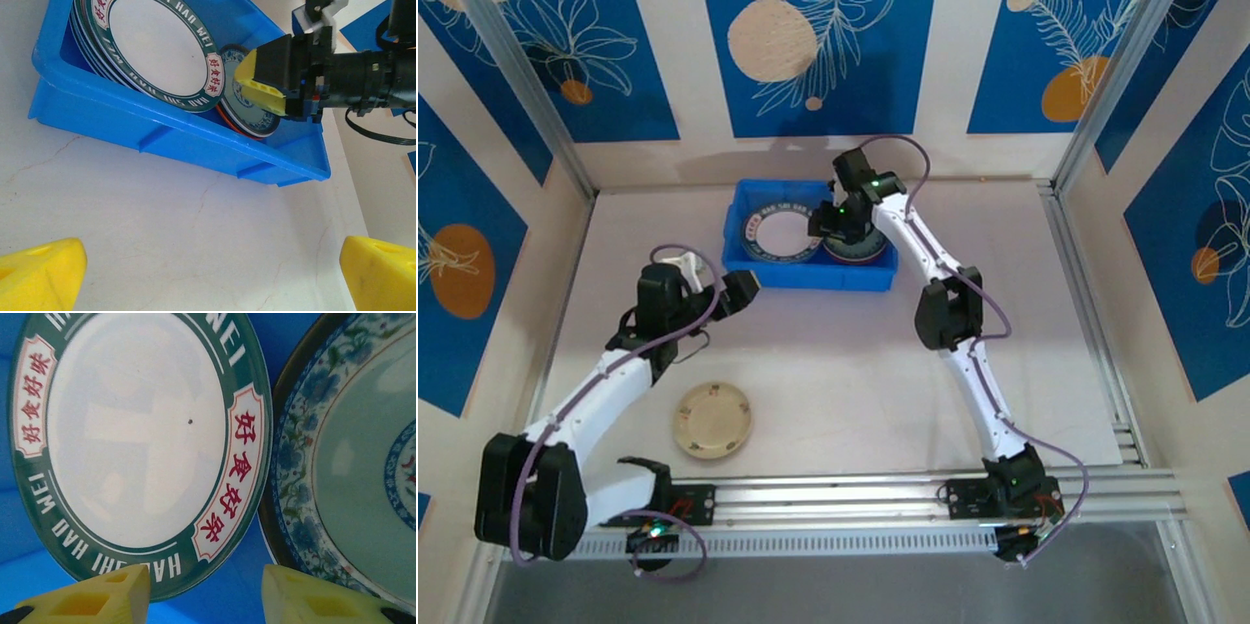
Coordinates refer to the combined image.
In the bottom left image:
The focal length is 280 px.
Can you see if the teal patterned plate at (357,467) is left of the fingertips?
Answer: No.
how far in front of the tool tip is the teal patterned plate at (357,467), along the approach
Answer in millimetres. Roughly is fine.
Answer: 27 millimetres.
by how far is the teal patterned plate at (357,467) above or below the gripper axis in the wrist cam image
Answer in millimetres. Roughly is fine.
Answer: Up by 30 millimetres.
